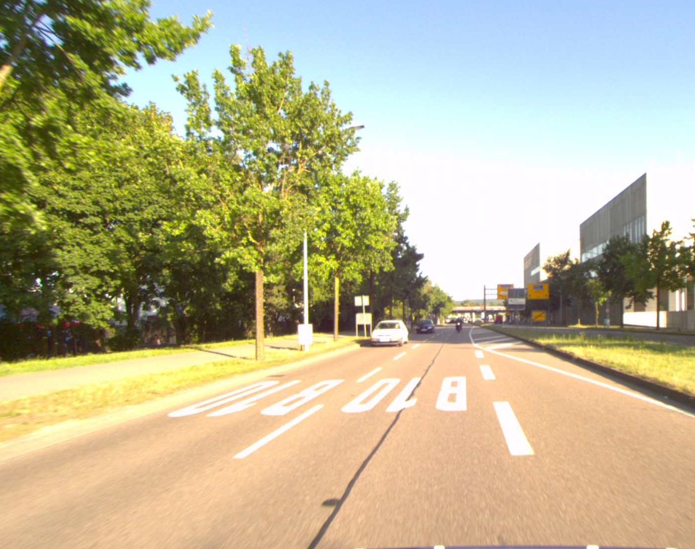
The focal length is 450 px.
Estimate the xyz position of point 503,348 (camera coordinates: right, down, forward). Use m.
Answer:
(7.57, 3.55, 20.56)

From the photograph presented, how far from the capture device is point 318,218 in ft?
73.5

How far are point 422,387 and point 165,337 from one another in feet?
87.9

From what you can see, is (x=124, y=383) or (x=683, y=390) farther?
(x=124, y=383)

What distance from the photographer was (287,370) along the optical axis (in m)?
14.7

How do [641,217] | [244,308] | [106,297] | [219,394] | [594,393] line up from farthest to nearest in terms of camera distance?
[641,217]
[244,308]
[106,297]
[219,394]
[594,393]

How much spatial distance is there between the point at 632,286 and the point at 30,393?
51.5 m

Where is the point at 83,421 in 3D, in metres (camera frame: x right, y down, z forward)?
(-4.02, 2.36, 7.98)

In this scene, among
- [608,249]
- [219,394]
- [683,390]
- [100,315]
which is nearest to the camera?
[683,390]

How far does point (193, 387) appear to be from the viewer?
11.2m

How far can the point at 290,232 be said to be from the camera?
16.3m

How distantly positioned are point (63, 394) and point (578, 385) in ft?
36.9

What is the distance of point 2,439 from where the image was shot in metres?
6.97

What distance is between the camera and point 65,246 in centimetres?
2003

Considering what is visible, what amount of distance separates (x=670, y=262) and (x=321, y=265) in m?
26.9

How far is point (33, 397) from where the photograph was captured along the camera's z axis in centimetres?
1087

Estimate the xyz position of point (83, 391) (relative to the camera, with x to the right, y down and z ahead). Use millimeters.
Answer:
(-5701, 2675, 11376)

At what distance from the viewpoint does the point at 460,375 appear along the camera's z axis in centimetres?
1212

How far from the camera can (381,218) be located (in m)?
24.5

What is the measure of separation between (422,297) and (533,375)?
216 ft

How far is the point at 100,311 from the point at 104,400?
1293 centimetres

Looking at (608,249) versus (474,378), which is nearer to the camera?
(474,378)
